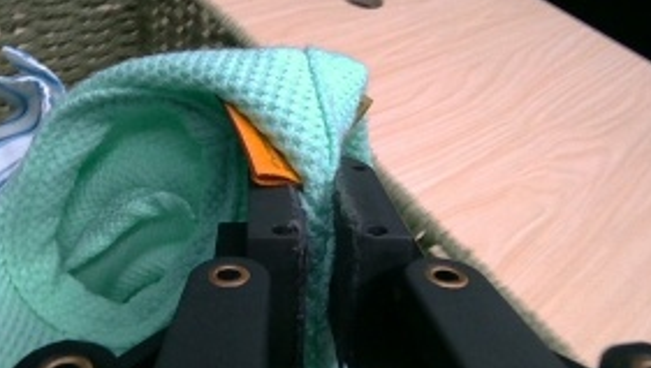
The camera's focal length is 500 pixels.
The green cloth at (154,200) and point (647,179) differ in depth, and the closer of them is the green cloth at (154,200).
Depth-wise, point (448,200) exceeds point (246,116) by 0.27 m.
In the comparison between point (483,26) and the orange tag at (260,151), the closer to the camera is the orange tag at (260,151).
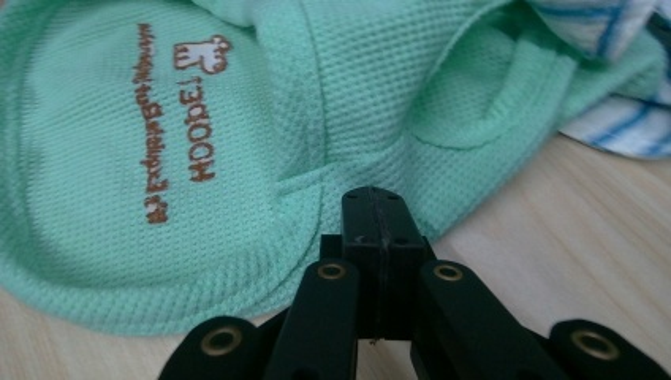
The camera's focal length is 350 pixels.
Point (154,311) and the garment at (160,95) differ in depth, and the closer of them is point (154,311).
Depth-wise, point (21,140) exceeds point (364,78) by 0.03 m.
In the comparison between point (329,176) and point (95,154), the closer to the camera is point (329,176).
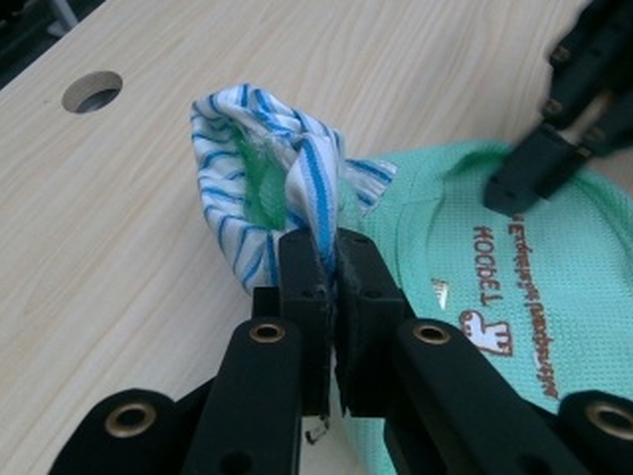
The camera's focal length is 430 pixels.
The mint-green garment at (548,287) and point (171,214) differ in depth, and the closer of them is the mint-green garment at (548,287).
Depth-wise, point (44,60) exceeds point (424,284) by 0.14 m.
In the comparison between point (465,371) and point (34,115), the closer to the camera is point (465,371).
